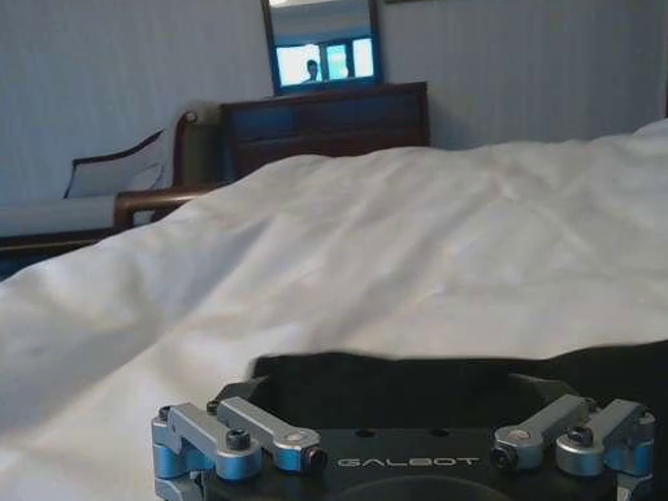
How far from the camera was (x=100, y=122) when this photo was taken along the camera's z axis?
137.10 inches

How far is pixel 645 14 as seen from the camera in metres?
3.07

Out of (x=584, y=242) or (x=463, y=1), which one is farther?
(x=463, y=1)

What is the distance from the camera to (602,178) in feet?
2.25

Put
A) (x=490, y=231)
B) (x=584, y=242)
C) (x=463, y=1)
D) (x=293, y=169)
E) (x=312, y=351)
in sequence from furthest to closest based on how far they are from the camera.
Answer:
(x=463, y=1)
(x=293, y=169)
(x=490, y=231)
(x=584, y=242)
(x=312, y=351)

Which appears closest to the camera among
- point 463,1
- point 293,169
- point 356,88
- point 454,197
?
point 454,197

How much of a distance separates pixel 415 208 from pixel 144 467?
454mm

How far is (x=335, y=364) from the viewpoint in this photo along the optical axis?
0.26 meters

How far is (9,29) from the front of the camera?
338.0 cm

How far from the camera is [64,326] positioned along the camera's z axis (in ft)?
1.07

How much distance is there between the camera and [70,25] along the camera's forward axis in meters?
3.35

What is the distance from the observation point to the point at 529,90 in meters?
3.23

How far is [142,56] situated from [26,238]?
4.377 feet

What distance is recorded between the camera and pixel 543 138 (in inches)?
128.36

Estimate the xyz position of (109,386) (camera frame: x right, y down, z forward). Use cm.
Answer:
(-12.5, 7.6, 29.1)

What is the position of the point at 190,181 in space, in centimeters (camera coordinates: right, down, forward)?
(-78.1, -37.9, 287.1)

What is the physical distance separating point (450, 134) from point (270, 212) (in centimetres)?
292.1

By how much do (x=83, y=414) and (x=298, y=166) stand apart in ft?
3.47

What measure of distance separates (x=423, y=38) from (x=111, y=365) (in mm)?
3282

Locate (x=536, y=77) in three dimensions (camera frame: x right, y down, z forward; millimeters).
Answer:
(1283, -1101, 3207)

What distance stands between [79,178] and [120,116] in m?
0.49

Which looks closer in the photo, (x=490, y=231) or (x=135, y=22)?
(x=490, y=231)

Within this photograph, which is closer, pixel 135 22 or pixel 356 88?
pixel 356 88
